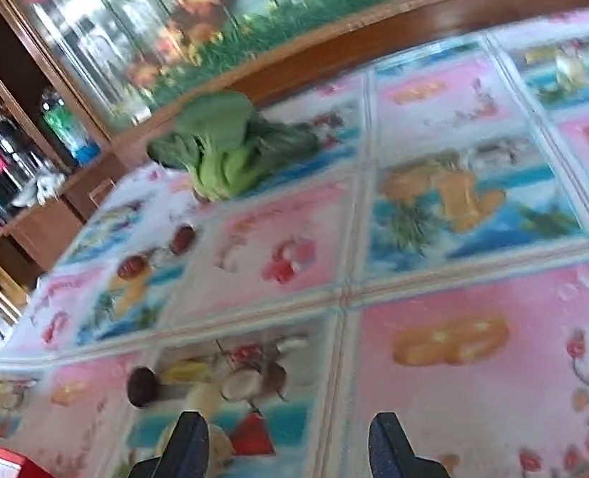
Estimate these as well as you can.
From where the picture was taken, the green leafy vegetable @ <229, 148> is about 39.3 centimetres away.
Seen from the camera, point <383, 172> lies at a depth of 32.7 centimetres.
The depth of point <535, 61> is 35.1 centimetres.
Depth comparison of point <347, 81> and point <88, 365>: the farther is point <347, 81>.
Point <438, 140> sits 32.9 centimetres from the camera.
